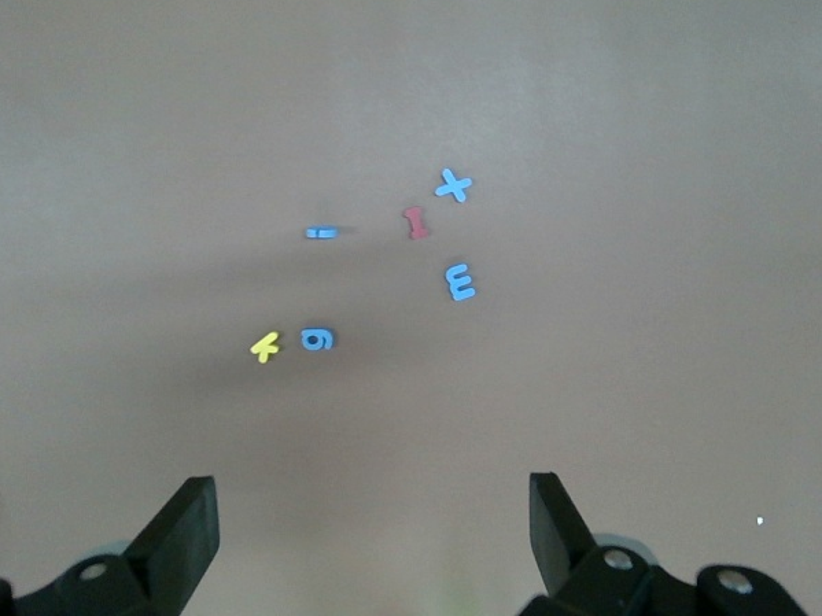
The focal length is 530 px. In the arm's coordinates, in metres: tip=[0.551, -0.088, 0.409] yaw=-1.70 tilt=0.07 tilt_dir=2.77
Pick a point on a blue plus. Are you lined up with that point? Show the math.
Blue plus: pixel (456, 187)
Spot straight below the gripper: (401, 274)
Error right in the image ≈ 0.057 m
Error up in the image ≈ 0.090 m
Image right, in the arm's axes = (cos(yaw), sin(yaw)) = (cos(-1.70), sin(-1.70)) = (-0.129, -0.992)
Image up, in the arm's axes = (-sin(yaw), cos(yaw)) = (0.992, -0.129)
Move = error right × image right + error up × image up = 0.057 × (-0.129, -0.992) + 0.090 × (0.992, -0.129) = (0.082, -0.068) m
Goal = tip + move = (0.551, -0.088) + (0.082, -0.068) = (0.633, -0.156) m
Distance to move = √(0.082² + (-0.068)²) = 0.107 m
Lined up (within 0.02 m)? 0.107 ≥ 0.02, so no
